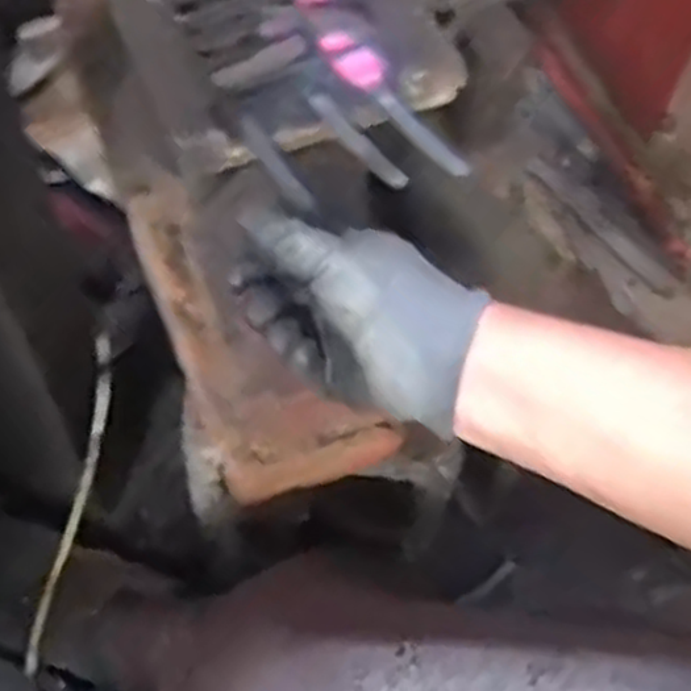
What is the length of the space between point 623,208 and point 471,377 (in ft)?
1.218

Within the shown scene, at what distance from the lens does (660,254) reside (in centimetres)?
71.4

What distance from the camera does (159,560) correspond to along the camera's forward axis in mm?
960

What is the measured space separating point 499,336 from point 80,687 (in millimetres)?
628

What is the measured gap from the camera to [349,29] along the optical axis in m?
0.571

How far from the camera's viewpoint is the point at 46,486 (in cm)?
91.8

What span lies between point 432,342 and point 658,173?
315mm

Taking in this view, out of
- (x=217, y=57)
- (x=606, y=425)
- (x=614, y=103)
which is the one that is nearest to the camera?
(x=606, y=425)

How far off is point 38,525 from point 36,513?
0.039 ft

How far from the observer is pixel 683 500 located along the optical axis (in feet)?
1.289

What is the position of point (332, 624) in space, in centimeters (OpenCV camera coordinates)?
(-0.7, 14.9, 50.9)

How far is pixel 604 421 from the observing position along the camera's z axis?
39.2cm

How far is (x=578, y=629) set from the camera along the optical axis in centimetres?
89.6

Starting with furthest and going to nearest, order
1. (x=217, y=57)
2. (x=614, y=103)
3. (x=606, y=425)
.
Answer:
(x=614, y=103)
(x=217, y=57)
(x=606, y=425)

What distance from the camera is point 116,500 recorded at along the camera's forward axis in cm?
94.8

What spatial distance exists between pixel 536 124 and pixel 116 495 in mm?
538

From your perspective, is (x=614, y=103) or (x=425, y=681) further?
(x=614, y=103)

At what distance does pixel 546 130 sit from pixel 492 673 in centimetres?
47.2

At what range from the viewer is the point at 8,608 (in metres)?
0.890

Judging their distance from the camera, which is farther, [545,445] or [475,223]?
[475,223]

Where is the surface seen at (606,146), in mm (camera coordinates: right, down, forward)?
(192, -147, 715)

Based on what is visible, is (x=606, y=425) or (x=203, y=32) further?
(x=203, y=32)

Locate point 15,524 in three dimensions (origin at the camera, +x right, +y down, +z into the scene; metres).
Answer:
(-0.324, 0.176, 0.915)
